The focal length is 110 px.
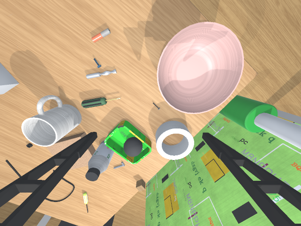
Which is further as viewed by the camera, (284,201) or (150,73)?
(284,201)

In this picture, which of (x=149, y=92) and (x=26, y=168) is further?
(x=26, y=168)

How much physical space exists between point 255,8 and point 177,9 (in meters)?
1.264

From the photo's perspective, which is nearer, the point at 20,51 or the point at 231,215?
the point at 20,51

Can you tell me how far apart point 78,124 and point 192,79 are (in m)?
0.352

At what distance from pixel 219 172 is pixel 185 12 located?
63.3 cm

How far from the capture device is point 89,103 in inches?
11.67

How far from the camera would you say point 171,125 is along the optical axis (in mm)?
312

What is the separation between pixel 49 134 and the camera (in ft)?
0.941

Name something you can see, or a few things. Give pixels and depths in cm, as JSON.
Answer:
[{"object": "ball", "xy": [133, 147], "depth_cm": 30.7}, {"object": "bolt", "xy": [97, 63], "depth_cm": 27.4}, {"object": "bottle", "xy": [99, 162], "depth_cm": 28.4}, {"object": "tray", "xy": [122, 136], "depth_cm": 35.4}, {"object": "screwdriver", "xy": [95, 102], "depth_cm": 29.5}, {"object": "bowl", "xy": [200, 68], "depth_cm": 28.1}]

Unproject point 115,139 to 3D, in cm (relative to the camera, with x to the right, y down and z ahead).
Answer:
(-11.1, 8.4, 35.8)

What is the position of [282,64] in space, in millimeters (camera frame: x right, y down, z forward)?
(1301, -480, 1096)

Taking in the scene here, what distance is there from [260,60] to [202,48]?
130.6 cm

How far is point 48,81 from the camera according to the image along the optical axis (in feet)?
0.967

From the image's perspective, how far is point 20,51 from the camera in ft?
0.884

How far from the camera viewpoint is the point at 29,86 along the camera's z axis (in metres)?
0.299

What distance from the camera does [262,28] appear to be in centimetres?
98.7

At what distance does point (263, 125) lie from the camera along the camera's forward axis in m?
0.290
